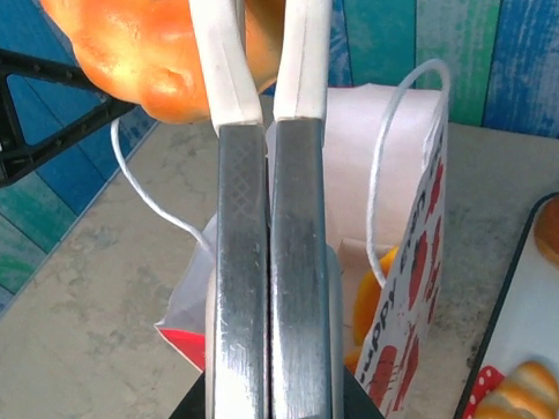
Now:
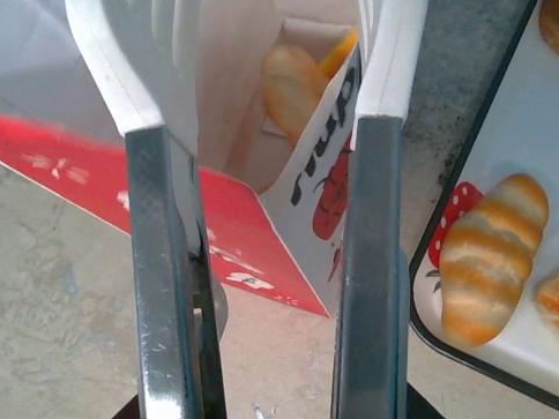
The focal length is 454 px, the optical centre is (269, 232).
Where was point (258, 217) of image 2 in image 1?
hidden
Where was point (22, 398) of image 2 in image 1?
out of view
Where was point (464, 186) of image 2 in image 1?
[488, 369]
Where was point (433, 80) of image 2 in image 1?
[457, 281]
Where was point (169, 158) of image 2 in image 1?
moved
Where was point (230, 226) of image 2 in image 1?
hidden
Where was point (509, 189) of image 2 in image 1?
[525, 374]
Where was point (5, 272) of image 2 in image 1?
out of view
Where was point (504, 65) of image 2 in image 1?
[511, 273]
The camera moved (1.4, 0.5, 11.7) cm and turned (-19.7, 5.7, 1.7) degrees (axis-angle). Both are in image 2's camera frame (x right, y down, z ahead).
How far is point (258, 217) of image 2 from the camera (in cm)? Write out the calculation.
Same point in image 1: hidden, so can't triangulate
Estimated depth ≈ 12.3 cm
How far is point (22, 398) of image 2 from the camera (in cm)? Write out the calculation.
Same point in image 1: out of view, so can't triangulate
Estimated depth ≈ 38.1 cm
